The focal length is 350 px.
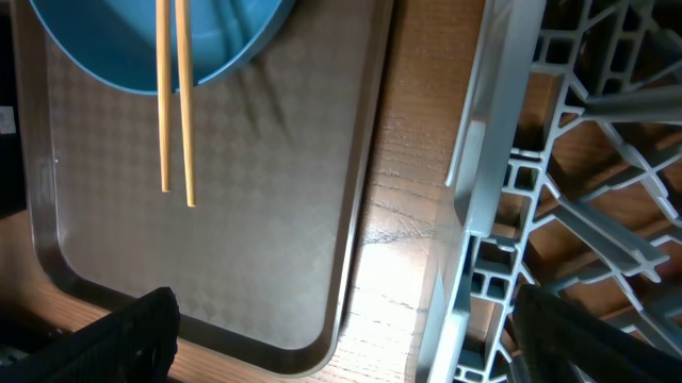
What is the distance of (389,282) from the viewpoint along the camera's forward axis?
0.242m

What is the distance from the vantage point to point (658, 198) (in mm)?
172

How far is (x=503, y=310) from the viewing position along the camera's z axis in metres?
0.206

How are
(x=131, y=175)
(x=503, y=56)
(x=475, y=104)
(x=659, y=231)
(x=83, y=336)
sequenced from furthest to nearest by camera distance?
1. (x=131, y=175)
2. (x=659, y=231)
3. (x=475, y=104)
4. (x=503, y=56)
5. (x=83, y=336)

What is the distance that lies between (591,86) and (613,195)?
2.48 inches

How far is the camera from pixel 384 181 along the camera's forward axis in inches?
8.97

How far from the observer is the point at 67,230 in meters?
0.321

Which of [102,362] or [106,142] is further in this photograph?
[106,142]

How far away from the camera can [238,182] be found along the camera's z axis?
257 millimetres

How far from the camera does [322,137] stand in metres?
0.232

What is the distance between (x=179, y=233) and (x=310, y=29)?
189mm

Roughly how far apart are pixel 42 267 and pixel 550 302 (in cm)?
40.7

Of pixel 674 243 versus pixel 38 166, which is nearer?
pixel 674 243

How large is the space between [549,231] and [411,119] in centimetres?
10.6

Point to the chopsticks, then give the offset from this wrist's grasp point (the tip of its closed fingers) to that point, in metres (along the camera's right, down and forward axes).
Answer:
(187, 106), offset (-0.082, -0.080, 0.094)

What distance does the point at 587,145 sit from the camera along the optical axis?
190mm

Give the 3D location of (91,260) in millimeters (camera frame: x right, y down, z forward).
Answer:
(-231, 66, 320)

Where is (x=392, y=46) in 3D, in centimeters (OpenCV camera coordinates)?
(3.3, -8.7, 20.9)
